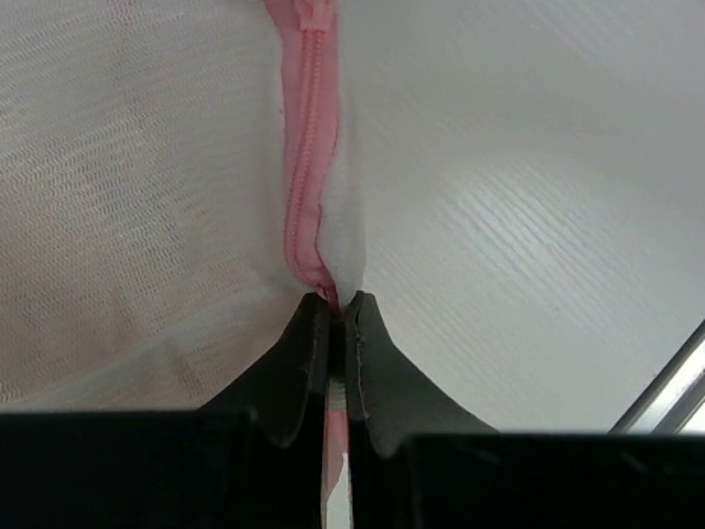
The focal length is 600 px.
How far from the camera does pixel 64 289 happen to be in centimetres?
23.2

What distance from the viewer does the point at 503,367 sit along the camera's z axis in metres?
0.27

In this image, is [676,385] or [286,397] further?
[676,385]

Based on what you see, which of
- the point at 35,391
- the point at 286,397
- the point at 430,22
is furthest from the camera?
the point at 430,22

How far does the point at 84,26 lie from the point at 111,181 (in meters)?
0.07

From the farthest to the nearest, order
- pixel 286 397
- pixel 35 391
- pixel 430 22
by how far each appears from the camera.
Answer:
pixel 430 22, pixel 35 391, pixel 286 397

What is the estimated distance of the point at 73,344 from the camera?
232 mm

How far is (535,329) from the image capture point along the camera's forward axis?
0.875 ft

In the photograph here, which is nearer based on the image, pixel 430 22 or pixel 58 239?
pixel 58 239

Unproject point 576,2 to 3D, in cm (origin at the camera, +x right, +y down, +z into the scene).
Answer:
(10.3, -12.0, 26.7)

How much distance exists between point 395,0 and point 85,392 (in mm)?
209

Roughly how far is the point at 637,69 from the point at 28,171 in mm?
270

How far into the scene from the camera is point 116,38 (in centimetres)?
23.8

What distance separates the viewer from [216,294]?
0.24 m

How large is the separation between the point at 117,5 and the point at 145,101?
4.2 cm

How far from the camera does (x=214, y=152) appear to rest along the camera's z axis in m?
0.25

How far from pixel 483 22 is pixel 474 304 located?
0.13m

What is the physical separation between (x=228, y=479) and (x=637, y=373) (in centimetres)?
27.6

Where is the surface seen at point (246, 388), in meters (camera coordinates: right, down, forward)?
(-0.016, 0.019, 0.090)

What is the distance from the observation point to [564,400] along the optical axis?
269 mm

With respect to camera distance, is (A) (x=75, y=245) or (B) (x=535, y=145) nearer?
(A) (x=75, y=245)

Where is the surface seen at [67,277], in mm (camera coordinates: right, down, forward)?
(-113, 5, 232)

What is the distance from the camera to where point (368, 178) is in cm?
25.5
